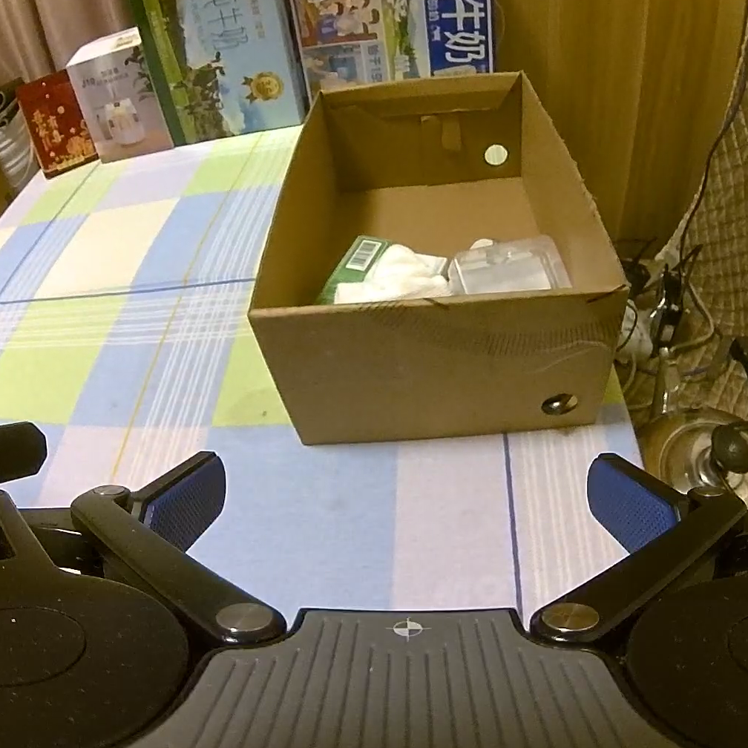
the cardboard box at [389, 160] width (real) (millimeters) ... 220
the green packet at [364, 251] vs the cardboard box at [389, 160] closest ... green packet
